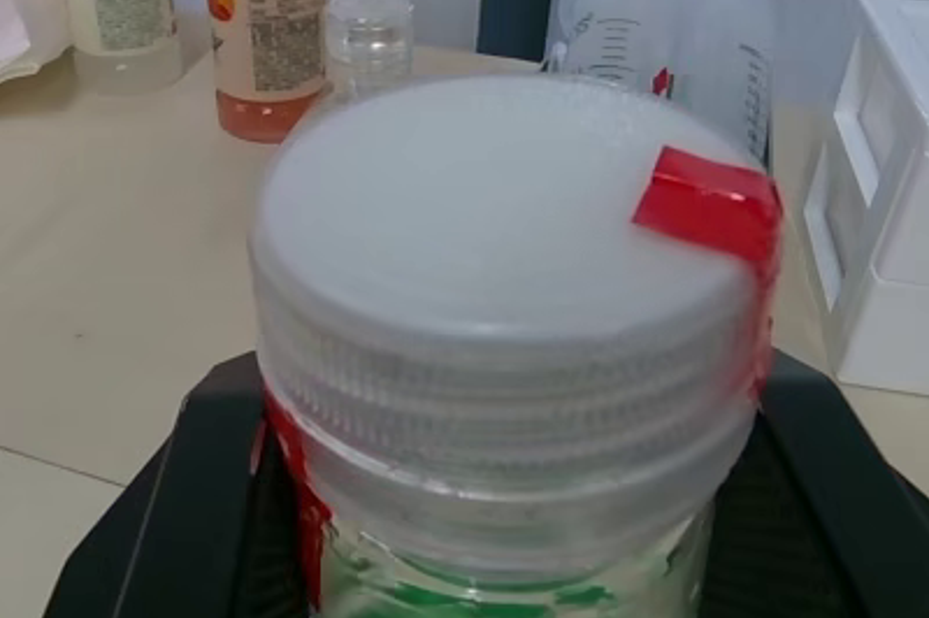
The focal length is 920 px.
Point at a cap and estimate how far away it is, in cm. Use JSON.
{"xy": [516, 296], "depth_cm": 5.6}
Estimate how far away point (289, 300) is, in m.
0.060
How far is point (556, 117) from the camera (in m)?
0.076
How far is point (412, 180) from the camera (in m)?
0.069
